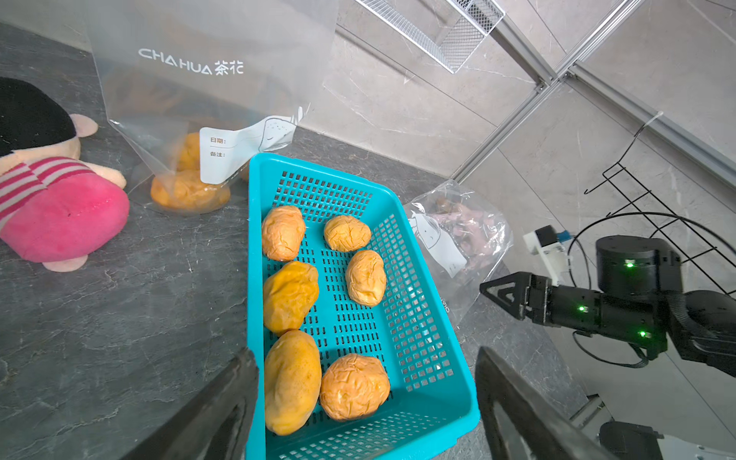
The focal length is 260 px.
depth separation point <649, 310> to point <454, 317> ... 22.8 centimetres
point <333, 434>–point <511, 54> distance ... 90.1 centimetres
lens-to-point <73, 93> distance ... 37.8 centimetres
